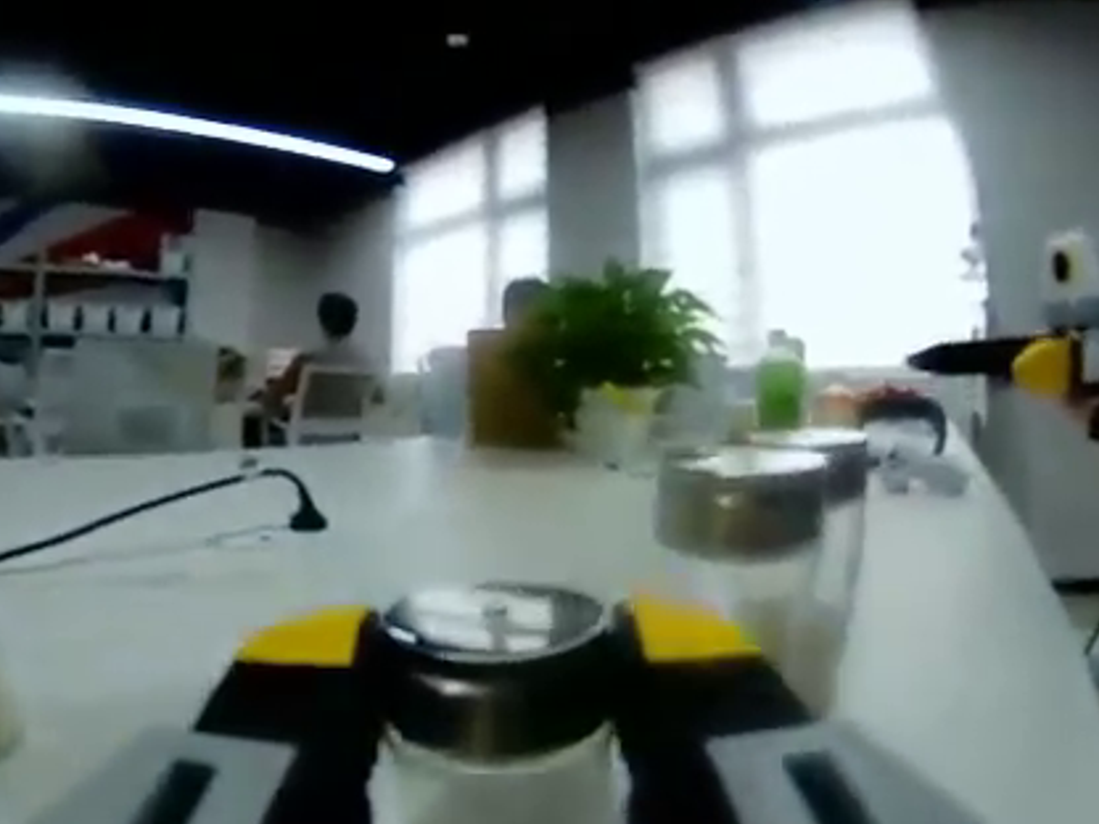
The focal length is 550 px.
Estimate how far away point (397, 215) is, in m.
4.459
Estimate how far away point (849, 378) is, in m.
2.053
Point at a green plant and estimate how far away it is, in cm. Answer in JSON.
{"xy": [611, 331], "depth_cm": 96.3}
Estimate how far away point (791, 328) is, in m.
2.263
